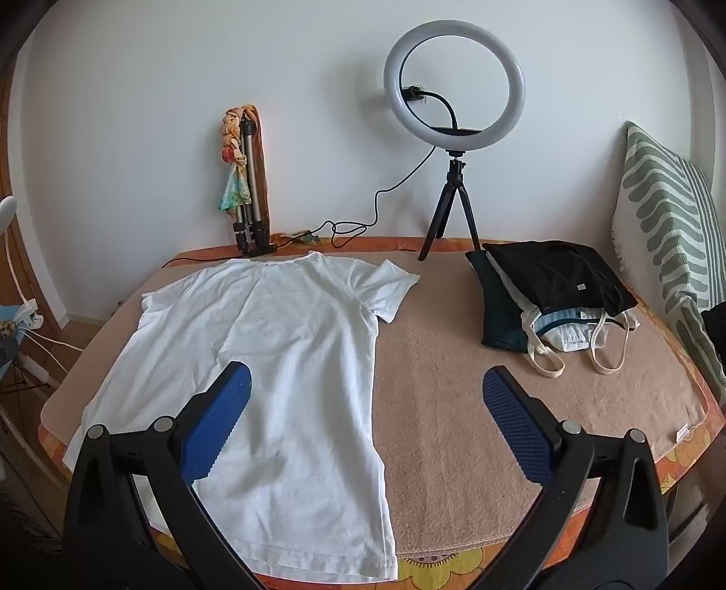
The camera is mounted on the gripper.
(1) What distance separates the spot at pixel column 331, row 364 from the camera (inches)? Leave out the unit.
Solution: 13.0
(2) What is the depth value of the spot at pixel column 536, row 160 (inches)? Leave out the unit.
Solution: 21.5
(3) Estimate how far from the lens the spot at pixel column 540, row 289 is. Answer in inches. Leave out the unit.
Solution: 12.5
